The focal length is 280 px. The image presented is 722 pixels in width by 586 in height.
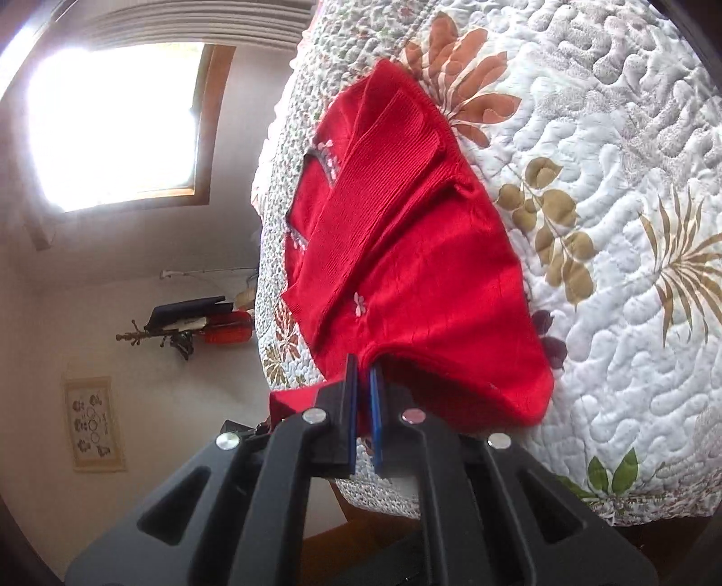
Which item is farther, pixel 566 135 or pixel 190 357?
pixel 190 357

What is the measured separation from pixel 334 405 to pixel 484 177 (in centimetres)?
19.2

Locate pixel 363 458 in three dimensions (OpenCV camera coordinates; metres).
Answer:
(0.000, 0.328, 0.486)

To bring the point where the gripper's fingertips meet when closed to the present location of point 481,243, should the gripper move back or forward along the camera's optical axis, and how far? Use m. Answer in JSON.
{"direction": "forward", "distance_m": 0.062}

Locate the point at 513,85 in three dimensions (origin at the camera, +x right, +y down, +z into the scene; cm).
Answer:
(10.7, -15.0, 13.2)

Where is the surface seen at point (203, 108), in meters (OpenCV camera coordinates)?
(-1.093, -1.279, 1.327)

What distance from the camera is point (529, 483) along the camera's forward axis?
0.052 metres

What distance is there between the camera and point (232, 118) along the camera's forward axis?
1.502m

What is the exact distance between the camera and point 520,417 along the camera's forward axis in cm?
16.0

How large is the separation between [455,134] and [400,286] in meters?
0.159

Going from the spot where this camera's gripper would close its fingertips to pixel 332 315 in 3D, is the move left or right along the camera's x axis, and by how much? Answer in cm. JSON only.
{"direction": "left", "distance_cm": 4.7}

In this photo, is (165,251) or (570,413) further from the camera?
(165,251)

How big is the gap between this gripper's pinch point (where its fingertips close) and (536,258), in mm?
135

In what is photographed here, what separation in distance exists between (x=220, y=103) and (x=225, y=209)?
1050 millimetres

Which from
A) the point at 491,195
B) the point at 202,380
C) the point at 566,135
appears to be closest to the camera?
the point at 566,135

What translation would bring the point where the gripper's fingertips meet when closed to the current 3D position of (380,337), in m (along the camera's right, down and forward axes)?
(0.019, 0.015, 0.201)

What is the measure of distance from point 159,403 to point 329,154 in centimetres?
252.7

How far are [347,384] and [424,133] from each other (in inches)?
8.38

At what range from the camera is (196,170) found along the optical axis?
1746 mm

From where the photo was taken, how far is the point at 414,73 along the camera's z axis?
201 millimetres

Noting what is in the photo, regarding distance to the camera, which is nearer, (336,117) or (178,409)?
(336,117)

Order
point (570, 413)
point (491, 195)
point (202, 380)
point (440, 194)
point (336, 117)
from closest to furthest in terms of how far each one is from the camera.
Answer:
point (570, 413) < point (491, 195) < point (440, 194) < point (336, 117) < point (202, 380)

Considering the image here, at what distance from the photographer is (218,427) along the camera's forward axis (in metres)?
2.003

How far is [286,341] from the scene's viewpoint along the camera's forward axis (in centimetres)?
67.8

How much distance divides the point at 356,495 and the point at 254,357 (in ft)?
7.305

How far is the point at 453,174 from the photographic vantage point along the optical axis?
0.192m

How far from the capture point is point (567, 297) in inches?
5.59
